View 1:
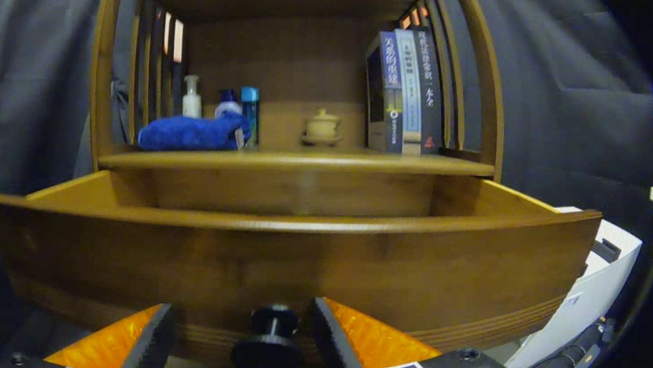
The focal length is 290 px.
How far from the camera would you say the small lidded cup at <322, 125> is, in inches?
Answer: 23.6 inches.
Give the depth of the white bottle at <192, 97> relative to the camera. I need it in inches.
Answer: 23.5 inches.
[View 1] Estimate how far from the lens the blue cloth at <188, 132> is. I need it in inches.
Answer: 16.6 inches.
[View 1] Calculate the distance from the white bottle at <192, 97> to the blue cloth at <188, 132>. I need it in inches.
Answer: 9.3 inches.
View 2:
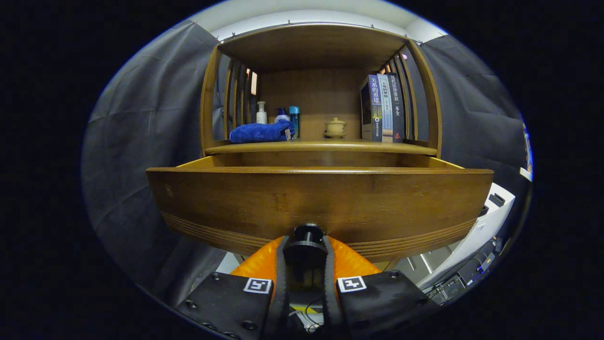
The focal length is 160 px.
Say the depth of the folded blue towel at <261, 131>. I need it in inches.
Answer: 16.3 inches.
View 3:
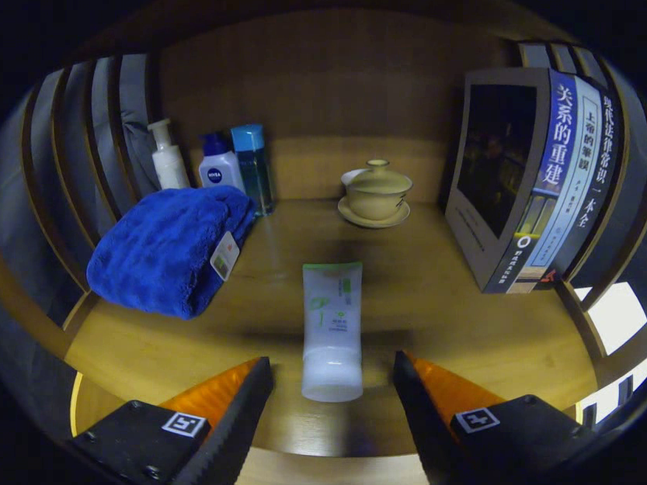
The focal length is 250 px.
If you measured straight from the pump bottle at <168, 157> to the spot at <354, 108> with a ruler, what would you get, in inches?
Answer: 10.7 inches.
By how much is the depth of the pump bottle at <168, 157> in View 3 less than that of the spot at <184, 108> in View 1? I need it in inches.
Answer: 11.5 inches.
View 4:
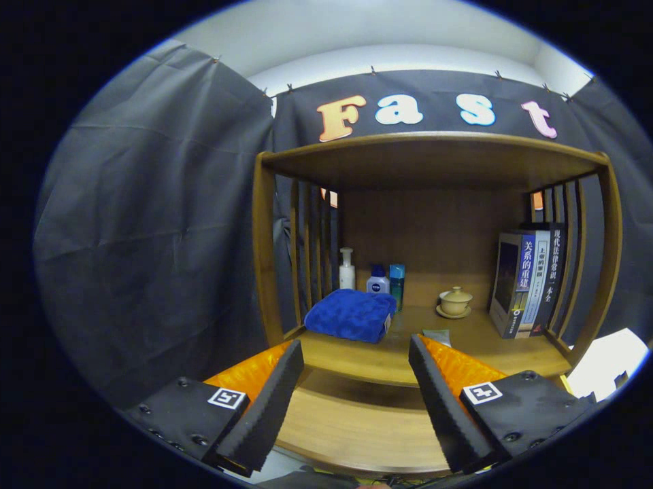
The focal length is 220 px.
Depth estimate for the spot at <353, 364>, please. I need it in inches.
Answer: 13.0 inches.
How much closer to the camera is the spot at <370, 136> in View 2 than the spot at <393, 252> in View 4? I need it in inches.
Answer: 6.8 inches.
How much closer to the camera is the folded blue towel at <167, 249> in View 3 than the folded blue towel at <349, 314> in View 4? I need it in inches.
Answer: 9.3 inches.
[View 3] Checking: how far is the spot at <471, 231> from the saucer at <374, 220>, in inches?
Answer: 4.6 inches.
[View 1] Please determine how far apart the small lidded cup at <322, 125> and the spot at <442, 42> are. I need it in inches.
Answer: 12.5 inches.
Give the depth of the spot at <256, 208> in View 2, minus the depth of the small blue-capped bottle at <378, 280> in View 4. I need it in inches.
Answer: -16.8 inches.
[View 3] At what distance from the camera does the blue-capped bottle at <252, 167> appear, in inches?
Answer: 11.9 inches.
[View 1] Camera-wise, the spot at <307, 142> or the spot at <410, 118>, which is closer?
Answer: The spot at <410, 118>.
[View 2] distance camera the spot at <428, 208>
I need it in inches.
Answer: 4.8 inches.
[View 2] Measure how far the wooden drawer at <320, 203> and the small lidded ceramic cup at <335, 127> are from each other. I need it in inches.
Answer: 18.3 inches.
